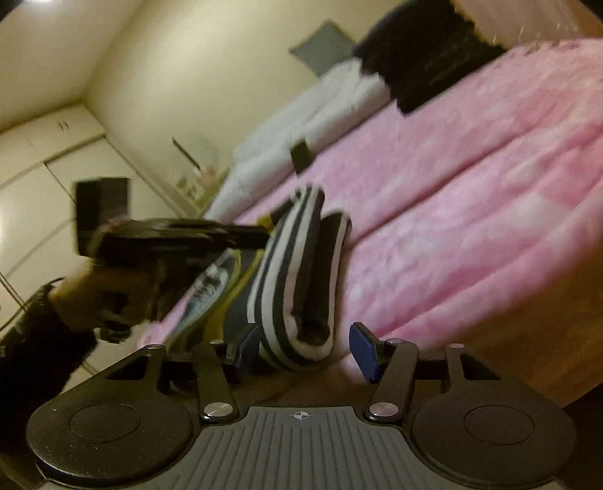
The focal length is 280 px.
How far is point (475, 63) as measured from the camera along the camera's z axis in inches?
17.42

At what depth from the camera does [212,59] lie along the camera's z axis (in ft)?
5.567

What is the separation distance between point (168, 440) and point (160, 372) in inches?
1.21

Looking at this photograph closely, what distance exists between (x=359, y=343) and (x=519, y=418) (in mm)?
71

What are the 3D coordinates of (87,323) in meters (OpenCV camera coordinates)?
(-0.246, 0.074, 0.241)

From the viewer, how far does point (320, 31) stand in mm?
1552

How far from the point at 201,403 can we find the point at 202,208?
2.330 meters

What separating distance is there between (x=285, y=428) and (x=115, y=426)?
0.038 m

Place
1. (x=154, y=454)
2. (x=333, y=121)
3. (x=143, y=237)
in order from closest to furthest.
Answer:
(x=154, y=454), (x=143, y=237), (x=333, y=121)

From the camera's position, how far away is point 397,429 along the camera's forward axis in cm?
5.2

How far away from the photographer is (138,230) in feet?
0.747

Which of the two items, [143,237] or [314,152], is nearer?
[143,237]

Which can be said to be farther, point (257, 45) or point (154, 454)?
point (257, 45)

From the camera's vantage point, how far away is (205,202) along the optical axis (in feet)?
7.312

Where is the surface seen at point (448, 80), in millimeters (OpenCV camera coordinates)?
(357, -441, 518)

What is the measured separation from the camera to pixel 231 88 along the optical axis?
1.834 m

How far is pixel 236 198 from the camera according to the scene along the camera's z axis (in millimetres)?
1223

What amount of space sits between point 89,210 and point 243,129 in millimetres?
2085

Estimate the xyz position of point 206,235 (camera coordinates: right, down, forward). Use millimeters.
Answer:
(-88, -21, 243)

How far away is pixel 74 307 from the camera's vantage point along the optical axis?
22.5 cm

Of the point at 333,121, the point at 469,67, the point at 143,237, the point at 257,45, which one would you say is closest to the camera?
the point at 143,237

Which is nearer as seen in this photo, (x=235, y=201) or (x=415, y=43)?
(x=415, y=43)

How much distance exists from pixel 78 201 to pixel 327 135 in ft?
3.196
